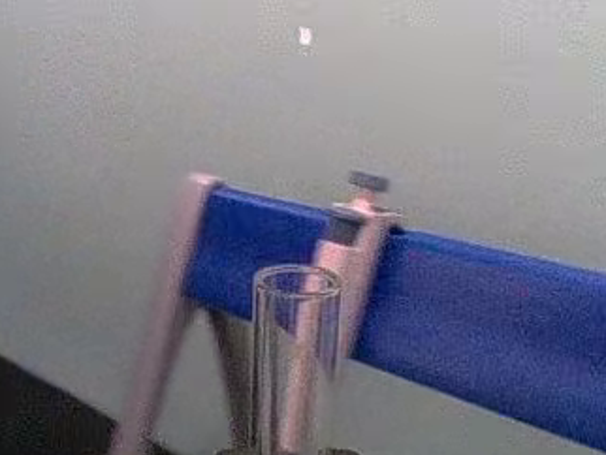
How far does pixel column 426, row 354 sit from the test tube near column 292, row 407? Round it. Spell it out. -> twenty-two centimetres
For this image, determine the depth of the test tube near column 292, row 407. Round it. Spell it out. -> fourteen centimetres
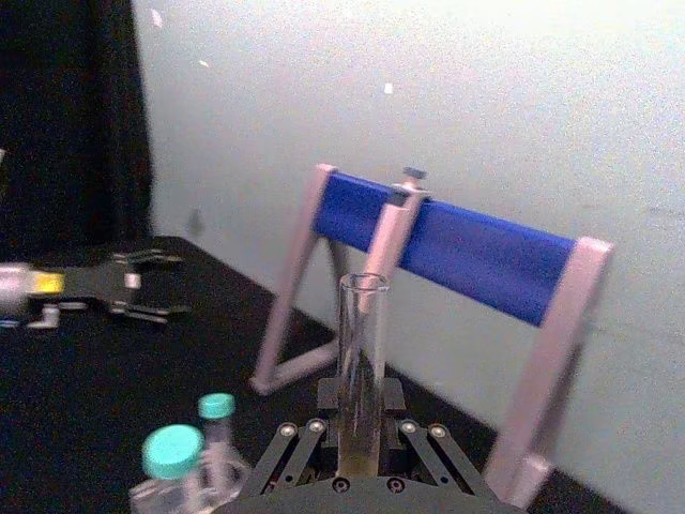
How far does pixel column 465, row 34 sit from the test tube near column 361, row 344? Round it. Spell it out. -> forty-one centimetres
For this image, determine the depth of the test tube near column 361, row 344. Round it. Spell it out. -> thirteen centimetres
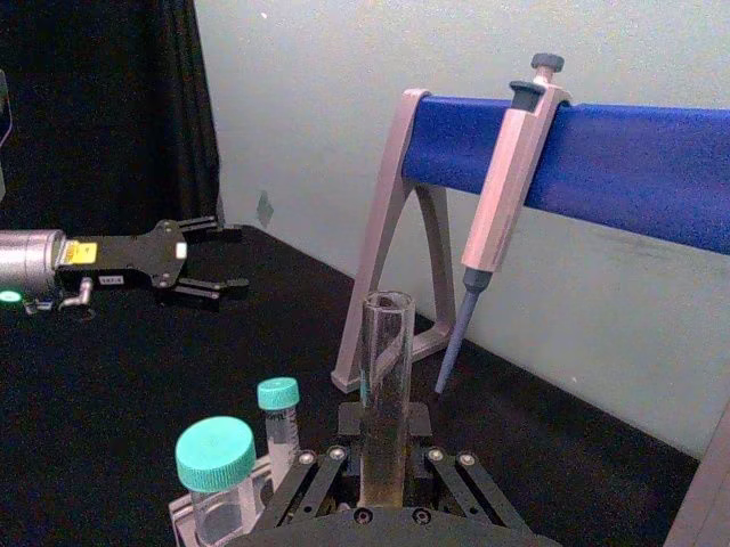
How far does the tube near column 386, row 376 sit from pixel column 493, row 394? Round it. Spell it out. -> thirty-three centimetres
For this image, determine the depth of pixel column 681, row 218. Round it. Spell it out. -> twenty-three centimetres
